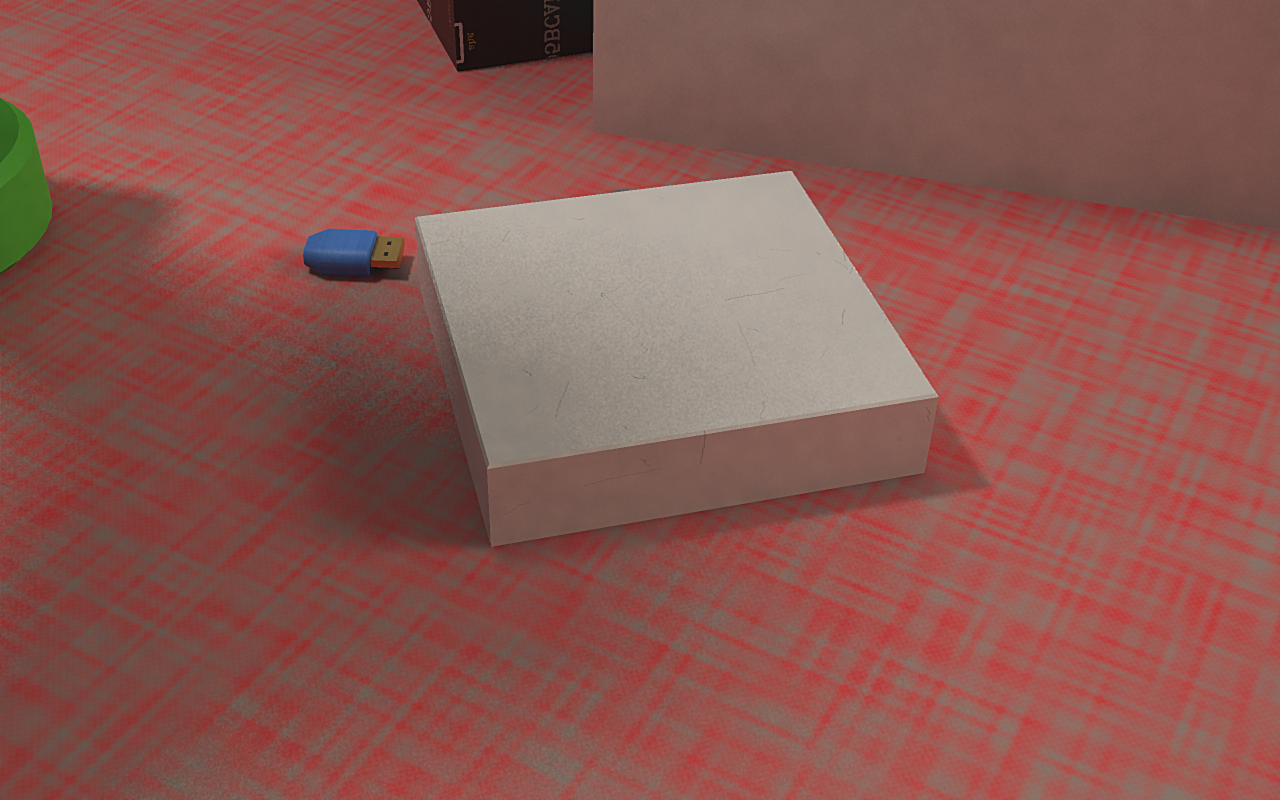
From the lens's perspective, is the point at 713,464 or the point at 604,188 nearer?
the point at 713,464

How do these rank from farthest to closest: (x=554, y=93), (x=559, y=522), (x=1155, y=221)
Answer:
(x=554, y=93), (x=1155, y=221), (x=559, y=522)

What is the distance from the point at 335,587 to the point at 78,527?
0.075m

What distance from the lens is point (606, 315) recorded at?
449mm

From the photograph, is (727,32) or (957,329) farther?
(727,32)

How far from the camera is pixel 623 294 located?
0.457m

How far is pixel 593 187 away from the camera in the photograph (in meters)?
0.557

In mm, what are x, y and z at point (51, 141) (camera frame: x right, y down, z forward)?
(-215, -95, 573)

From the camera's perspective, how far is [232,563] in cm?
41.0

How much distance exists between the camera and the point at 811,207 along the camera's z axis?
0.496 metres

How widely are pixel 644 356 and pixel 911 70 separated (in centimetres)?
17.5

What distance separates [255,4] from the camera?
2.175ft

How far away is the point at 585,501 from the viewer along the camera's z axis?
1.361ft

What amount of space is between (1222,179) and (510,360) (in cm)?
26.9

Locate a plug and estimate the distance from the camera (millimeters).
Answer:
[352,252], 505 millimeters

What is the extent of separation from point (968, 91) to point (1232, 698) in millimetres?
242

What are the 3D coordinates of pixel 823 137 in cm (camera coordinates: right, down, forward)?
(6.6, -9.5, 56.6)

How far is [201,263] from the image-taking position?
0.515 m
